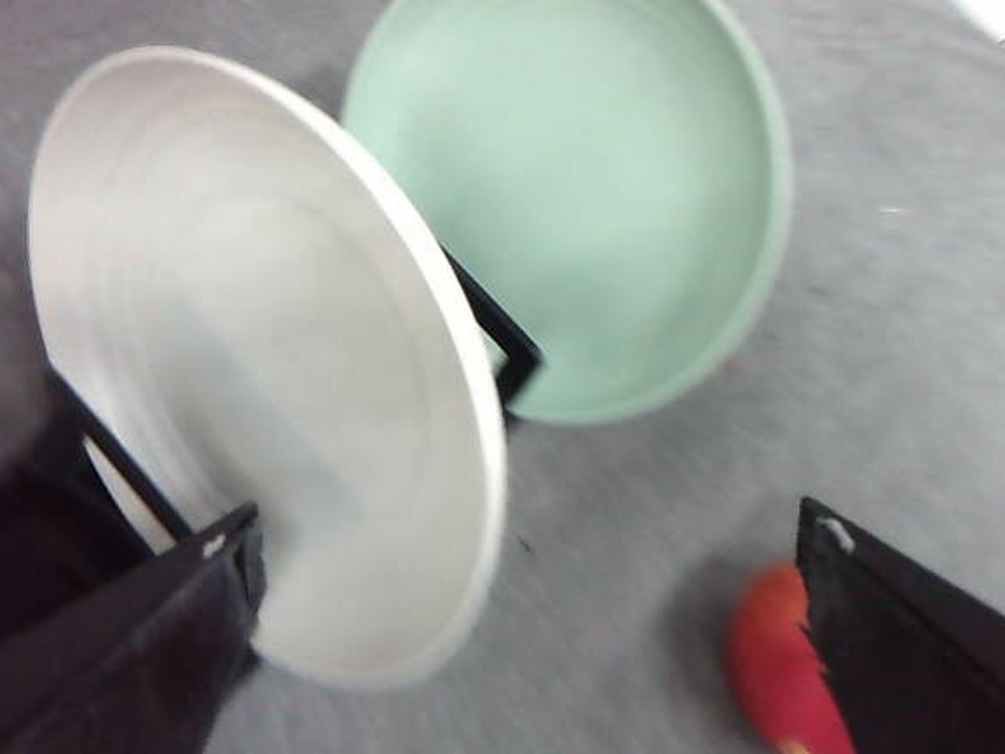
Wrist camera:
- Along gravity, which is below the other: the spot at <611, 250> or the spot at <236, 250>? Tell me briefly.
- It's the spot at <611, 250>.
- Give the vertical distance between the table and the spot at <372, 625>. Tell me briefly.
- Its height is 7.0 cm.
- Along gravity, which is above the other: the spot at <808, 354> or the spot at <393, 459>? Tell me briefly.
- It's the spot at <393, 459>.
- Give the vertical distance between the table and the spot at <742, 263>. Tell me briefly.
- Its height is 12.3 cm.
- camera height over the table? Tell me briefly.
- The camera is at 35.6 cm.
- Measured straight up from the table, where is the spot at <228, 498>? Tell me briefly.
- It's 3.6 cm up.
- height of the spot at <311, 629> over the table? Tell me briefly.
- It's 4.5 cm up.
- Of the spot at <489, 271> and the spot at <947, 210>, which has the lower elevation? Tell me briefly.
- It's the spot at <947, 210>.
